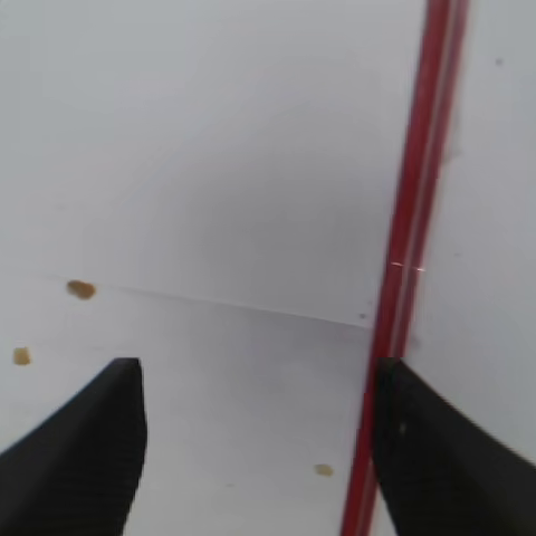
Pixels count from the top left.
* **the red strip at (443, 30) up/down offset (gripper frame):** 3.0 inches up.
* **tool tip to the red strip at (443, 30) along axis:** 2.2 inches.
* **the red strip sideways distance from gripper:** 1.9 inches right.
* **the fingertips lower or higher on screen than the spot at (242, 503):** Higher.
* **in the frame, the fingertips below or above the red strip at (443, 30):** Below.
